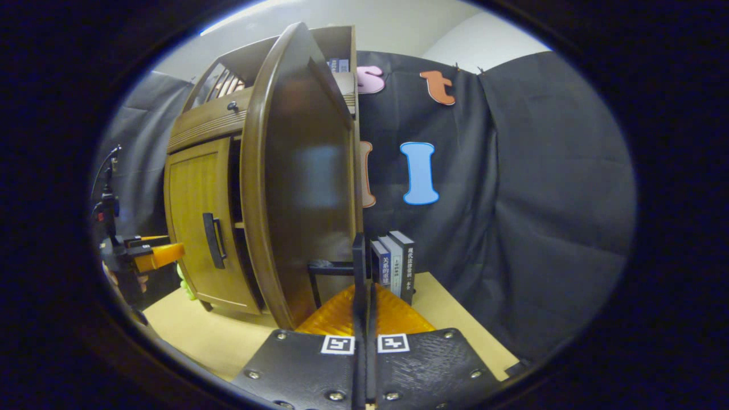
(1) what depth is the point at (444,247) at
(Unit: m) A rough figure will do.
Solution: 0.77 m
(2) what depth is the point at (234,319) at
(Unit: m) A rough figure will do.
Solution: 0.39 m
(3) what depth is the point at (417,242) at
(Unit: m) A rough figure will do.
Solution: 0.76 m
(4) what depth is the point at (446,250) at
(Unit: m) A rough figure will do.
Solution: 0.77 m
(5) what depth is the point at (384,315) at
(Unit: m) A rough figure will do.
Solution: 0.09 m
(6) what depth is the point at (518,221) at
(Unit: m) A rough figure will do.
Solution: 0.61 m
